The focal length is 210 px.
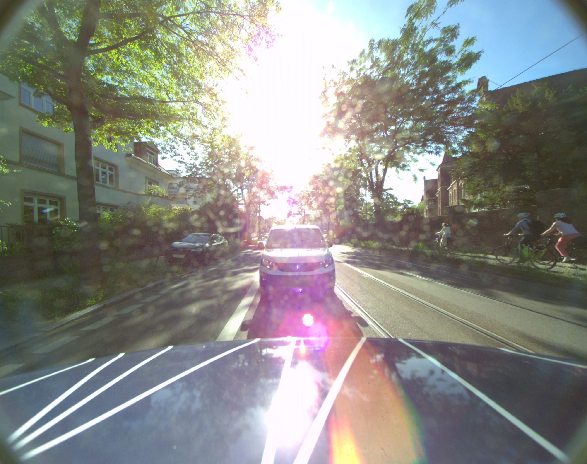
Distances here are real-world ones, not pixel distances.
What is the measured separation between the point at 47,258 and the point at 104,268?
112 inches

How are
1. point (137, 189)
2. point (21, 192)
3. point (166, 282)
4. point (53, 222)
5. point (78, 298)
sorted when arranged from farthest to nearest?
point (137, 189) → point (53, 222) → point (21, 192) → point (166, 282) → point (78, 298)

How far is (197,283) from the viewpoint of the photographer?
24.0ft

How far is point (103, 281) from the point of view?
579 centimetres

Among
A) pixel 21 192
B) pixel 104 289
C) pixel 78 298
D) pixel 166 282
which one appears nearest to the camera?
pixel 78 298

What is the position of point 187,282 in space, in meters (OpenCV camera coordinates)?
(-3.87, 1.75, 7.47)

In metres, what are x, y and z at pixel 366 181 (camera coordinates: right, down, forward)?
(5.39, -3.96, 15.37)

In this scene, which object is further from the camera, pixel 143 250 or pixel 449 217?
pixel 449 217

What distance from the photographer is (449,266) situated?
8758mm

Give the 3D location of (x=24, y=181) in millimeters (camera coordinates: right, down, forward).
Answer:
(-13830, -2709, 10557)

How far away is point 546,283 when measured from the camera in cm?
570

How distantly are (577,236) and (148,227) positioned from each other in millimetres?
19753

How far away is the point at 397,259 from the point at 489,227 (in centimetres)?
460

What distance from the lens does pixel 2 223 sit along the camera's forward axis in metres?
9.71

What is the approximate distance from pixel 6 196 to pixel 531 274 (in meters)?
21.4

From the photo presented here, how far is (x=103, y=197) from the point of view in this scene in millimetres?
15084

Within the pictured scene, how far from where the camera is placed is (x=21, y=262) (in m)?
6.42

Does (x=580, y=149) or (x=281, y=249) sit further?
(x=580, y=149)

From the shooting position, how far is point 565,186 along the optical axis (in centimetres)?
1108

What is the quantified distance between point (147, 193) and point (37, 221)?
28.2ft

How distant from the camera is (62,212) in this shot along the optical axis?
40.6ft

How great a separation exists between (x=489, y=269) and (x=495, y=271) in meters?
0.27

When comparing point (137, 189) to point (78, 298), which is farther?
point (137, 189)
